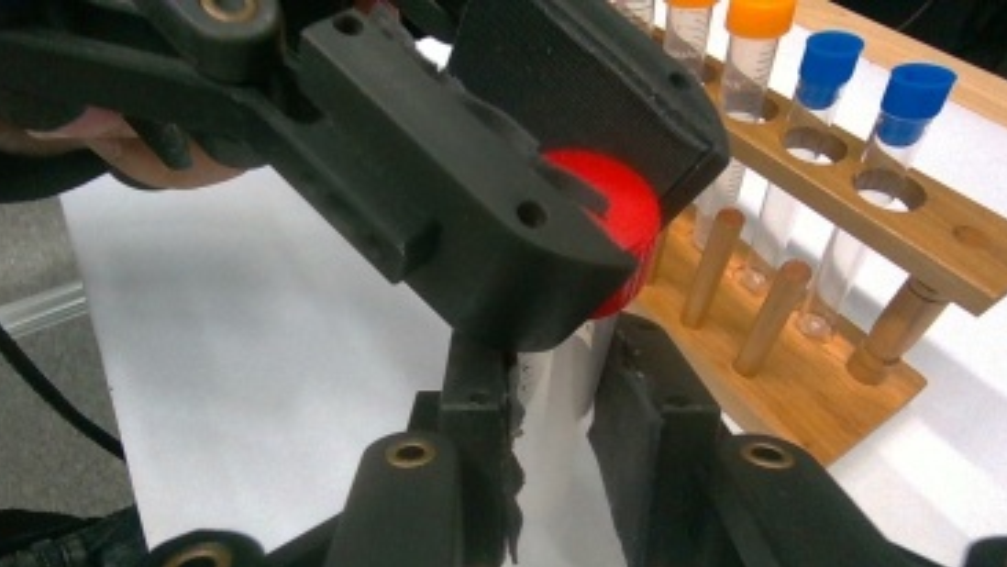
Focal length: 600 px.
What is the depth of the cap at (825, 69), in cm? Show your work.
True span ≈ 1.6 cm
Edge pixels: (801, 63), (852, 76)
Span in the image = √((852 − 801)² + (76 − 63)²) = 53 px
Depth = focal length × true span ÷ span in the image = 600 × 1.6 ÷ 53 = 18.1 cm
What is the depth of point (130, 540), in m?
0.286
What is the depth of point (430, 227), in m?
0.071
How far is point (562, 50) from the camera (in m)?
0.085
